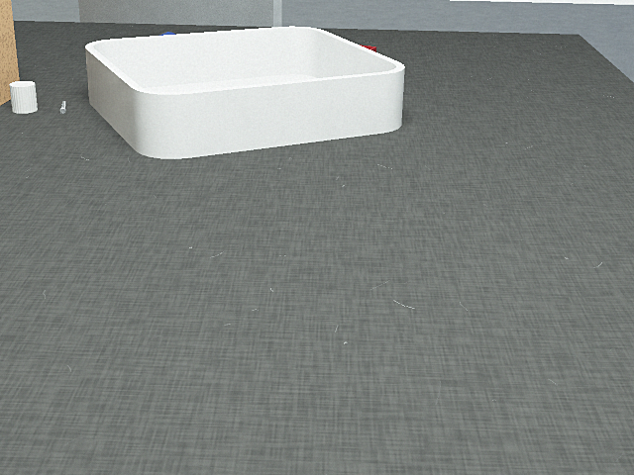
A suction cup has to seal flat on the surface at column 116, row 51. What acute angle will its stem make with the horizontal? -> About 0°.
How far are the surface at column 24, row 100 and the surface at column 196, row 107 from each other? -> About 0.18 m.
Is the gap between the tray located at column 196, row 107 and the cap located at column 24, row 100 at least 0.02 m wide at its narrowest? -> Yep.
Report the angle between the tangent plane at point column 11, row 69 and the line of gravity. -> About 0°.
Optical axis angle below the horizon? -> About 23°.
